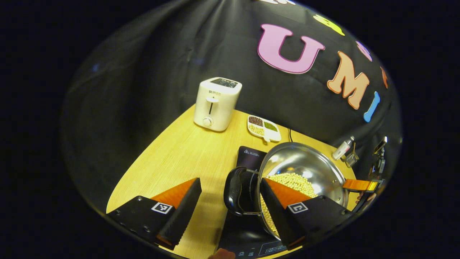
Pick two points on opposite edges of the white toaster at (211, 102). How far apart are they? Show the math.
Real size ≈ 11.9 cm
Endpoints: (196, 97), (234, 109)
Size in the image = √((234 − 196)² + (109 − 97)²) = 40 px
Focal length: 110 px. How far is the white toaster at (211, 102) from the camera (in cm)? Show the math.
Depth = focal length × real size / size in the image = 110 × 11.9 / 40 = 32.7 cm
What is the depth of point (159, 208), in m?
0.057
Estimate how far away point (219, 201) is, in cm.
18.5
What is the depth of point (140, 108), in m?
0.391
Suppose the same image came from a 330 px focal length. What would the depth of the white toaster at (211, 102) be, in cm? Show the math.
Depth = focal length × real size / size in the image = 330 × 11.9 / 40 = 98.2 cm
